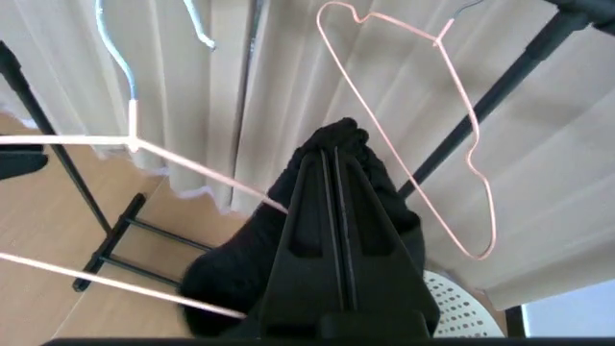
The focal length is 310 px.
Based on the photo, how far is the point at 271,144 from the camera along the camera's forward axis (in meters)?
0.992

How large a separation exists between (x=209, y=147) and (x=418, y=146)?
68.4 centimetres

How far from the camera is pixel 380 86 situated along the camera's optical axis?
0.726 m

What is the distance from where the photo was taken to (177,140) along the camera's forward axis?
41.65 inches

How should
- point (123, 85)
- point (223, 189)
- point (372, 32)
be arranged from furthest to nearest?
1. point (223, 189)
2. point (123, 85)
3. point (372, 32)

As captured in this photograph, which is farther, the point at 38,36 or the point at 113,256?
the point at 113,256

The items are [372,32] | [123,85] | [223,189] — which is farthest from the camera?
[223,189]

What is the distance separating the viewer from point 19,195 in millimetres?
1086

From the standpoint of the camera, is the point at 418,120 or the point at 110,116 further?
the point at 110,116

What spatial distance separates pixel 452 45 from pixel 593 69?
0.248m

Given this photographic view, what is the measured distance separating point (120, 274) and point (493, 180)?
1.221 m

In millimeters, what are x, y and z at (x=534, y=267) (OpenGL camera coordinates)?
(789, -328, -1047)

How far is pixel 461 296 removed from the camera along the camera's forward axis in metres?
1.016

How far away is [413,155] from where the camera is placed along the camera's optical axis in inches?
34.64

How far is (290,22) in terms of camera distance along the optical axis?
64.0 cm

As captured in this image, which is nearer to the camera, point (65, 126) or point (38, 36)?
point (38, 36)

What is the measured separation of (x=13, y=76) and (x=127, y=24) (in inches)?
11.14

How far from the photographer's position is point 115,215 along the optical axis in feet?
3.777

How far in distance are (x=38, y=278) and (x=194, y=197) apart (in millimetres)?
556

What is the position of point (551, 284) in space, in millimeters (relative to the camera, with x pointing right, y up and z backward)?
(818, -372, -1011)

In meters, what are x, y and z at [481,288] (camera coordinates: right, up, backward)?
(0.726, -0.480, -1.257)

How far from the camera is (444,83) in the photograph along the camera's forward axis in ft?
2.162

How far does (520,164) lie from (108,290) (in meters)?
1.296
